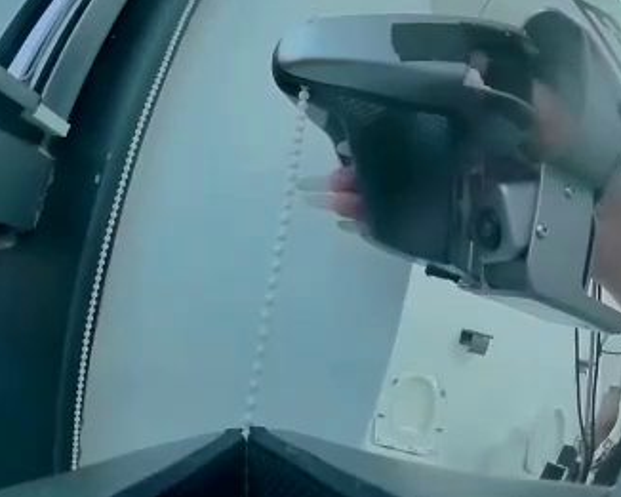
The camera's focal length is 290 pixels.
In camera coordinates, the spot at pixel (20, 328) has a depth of 14.5 centimeters.
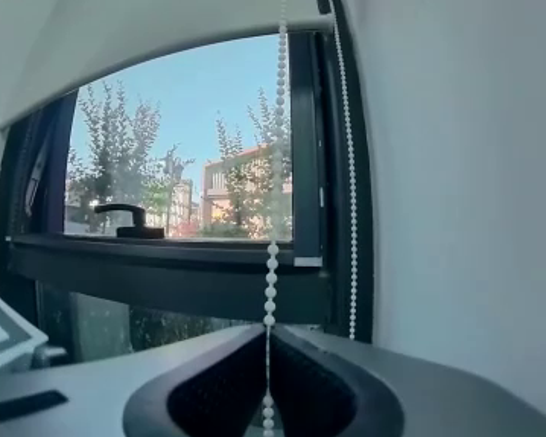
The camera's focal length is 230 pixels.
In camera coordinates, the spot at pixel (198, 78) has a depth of 41.4 centimeters.
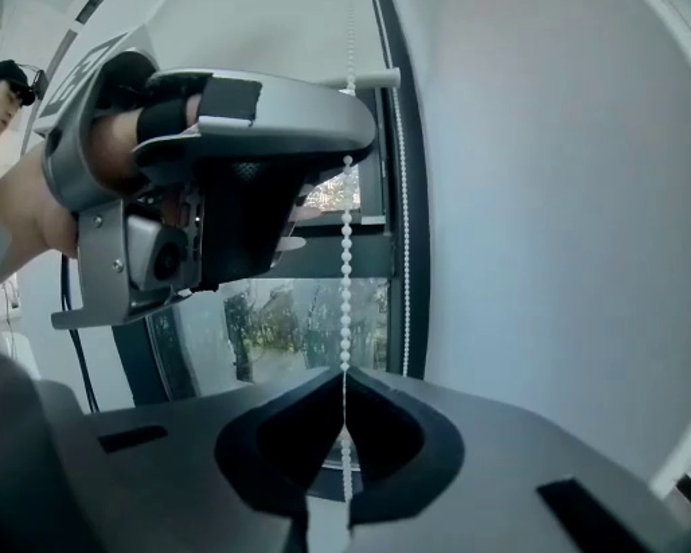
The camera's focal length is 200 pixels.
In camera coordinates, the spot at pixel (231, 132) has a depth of 7.2 centimeters.
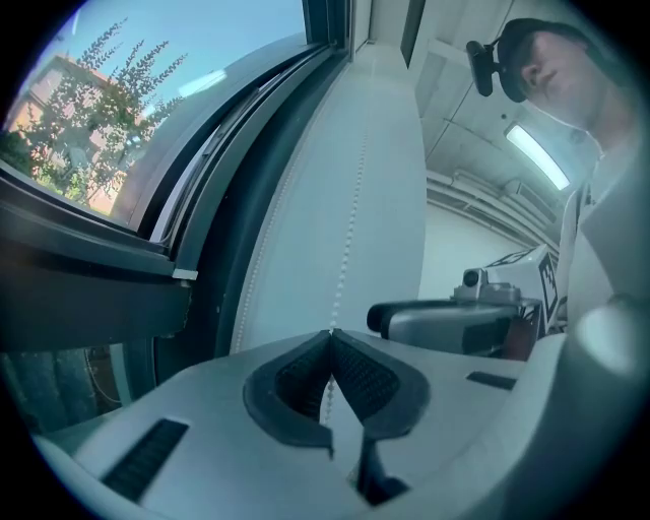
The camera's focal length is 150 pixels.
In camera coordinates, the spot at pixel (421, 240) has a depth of 18.6 centimeters.
